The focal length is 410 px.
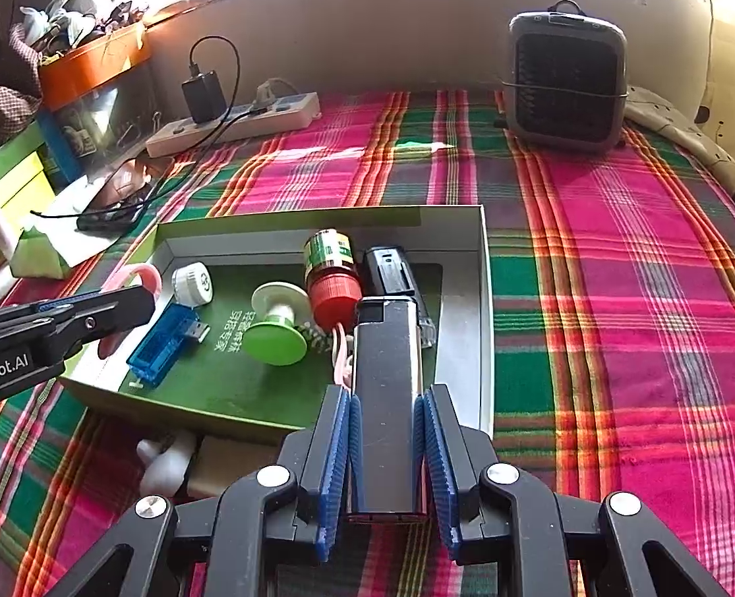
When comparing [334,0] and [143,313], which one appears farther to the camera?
[334,0]

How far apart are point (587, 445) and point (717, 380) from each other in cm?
9.2

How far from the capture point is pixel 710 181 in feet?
0.919

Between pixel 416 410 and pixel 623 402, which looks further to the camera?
pixel 623 402

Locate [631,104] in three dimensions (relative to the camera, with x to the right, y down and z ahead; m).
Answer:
(0.317, -0.235, 0.372)

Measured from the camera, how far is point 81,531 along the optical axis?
150 mm

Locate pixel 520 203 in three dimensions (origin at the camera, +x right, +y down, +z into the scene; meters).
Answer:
(0.114, -0.071, 0.283)

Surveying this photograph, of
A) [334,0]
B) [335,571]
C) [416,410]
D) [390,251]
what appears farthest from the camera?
[334,0]

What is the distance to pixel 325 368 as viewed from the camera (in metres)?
0.205

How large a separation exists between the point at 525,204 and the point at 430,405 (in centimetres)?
22.9

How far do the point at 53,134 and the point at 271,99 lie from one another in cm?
40.6

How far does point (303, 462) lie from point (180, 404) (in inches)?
5.85

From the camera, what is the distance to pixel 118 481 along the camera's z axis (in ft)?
0.564

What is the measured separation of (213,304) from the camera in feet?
0.829

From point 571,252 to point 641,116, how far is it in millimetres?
293

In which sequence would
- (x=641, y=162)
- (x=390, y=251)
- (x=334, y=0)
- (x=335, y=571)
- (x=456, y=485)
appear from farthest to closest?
1. (x=334, y=0)
2. (x=641, y=162)
3. (x=390, y=251)
4. (x=335, y=571)
5. (x=456, y=485)

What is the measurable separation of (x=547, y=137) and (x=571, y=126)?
2.6 cm

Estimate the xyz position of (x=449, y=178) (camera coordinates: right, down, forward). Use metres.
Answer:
(0.067, -0.100, 0.321)

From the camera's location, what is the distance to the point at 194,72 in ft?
1.485

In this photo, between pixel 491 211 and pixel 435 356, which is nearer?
pixel 435 356

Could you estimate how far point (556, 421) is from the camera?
0.163 meters

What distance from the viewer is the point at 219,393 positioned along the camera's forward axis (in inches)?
7.96

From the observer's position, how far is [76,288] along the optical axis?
307 millimetres
